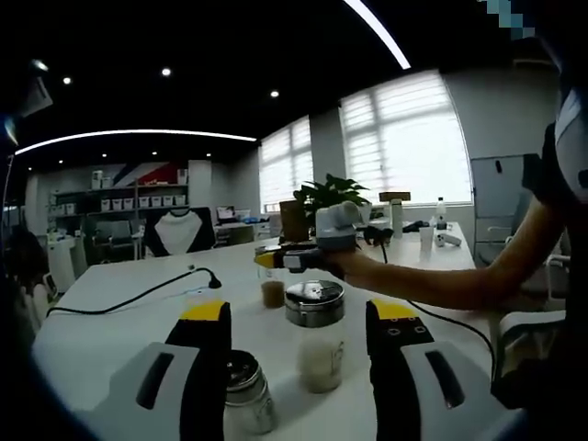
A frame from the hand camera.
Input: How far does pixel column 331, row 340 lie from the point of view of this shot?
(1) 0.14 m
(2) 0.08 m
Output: (1)
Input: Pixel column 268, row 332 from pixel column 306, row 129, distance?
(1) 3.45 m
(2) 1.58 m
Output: (1)
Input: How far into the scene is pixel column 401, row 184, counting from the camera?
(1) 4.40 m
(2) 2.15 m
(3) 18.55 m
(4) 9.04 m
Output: (2)
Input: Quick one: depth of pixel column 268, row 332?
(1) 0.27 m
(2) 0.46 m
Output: (1)
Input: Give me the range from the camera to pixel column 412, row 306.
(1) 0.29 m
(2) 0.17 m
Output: (1)
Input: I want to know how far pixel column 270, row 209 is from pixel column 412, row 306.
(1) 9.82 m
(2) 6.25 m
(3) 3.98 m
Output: (3)
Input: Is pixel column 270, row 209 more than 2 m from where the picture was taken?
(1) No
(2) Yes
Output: (2)
